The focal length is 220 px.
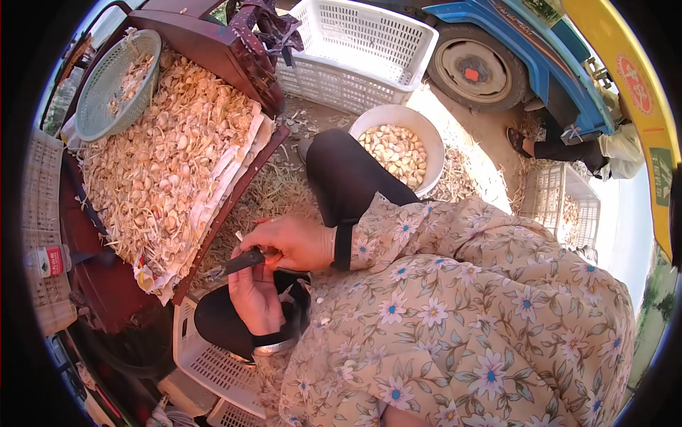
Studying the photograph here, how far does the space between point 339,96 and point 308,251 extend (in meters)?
0.655

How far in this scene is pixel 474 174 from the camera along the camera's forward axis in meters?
0.831

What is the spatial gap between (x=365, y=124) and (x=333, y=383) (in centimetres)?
61.4

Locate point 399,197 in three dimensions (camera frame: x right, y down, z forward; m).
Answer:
(0.084, -0.036, 0.393)

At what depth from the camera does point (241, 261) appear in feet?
0.739

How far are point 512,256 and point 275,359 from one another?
32.0 centimetres

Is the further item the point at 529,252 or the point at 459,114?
the point at 459,114

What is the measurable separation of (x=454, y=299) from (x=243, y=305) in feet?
0.865

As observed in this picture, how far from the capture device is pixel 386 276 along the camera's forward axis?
0.228 m

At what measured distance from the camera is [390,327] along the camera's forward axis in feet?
0.582

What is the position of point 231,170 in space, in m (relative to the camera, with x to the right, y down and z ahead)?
(-0.232, -0.090, 0.361)

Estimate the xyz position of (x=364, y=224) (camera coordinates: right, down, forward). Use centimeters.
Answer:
(1.4, 0.8, 28.7)

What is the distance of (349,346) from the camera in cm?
18.7

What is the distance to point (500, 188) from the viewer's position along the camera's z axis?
0.858 meters

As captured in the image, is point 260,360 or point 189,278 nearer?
point 260,360

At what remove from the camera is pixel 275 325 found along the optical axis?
0.270 meters

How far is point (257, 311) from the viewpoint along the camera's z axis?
260 mm

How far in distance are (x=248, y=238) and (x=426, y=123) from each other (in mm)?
552

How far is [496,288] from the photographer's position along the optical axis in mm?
121

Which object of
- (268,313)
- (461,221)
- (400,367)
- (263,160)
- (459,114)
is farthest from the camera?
(459,114)

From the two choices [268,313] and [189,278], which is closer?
[268,313]

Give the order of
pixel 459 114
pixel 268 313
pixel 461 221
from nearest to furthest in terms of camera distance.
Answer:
pixel 461 221
pixel 268 313
pixel 459 114

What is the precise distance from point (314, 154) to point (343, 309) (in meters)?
0.275
